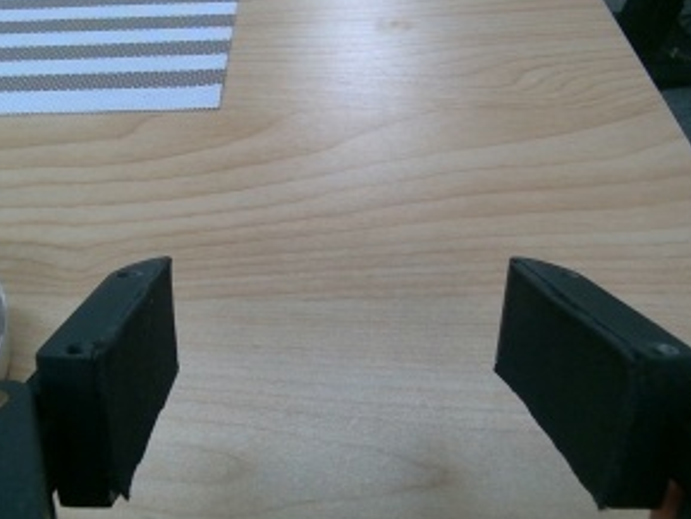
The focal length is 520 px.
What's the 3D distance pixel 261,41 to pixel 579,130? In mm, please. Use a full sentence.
The segment joining pixel 261,41 and pixel 579,130 has a length of 137 mm.
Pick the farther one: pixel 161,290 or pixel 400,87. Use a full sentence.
Comparing pixel 161,290 with pixel 400,87, the object at greater depth is pixel 400,87.
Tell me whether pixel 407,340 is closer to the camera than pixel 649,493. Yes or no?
No
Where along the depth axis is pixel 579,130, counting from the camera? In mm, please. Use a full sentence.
The range from the camera to pixel 579,130 is 200 mm.
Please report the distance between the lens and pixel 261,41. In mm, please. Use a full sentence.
The z-distance from the camera to pixel 261,41 is 231 mm.
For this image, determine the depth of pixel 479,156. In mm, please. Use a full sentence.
The distance from the camera to pixel 479,156 comes out to 190 mm.
